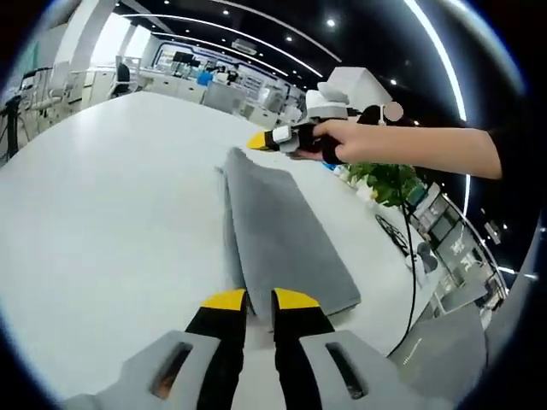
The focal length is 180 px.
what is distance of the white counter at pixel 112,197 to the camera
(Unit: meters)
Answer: 0.170 m
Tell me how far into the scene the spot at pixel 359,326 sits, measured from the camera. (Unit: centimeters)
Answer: 19.7 cm
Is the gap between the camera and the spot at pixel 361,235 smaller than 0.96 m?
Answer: yes
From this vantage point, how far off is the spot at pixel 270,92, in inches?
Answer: 123.2 in
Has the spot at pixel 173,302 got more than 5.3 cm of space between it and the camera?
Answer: yes
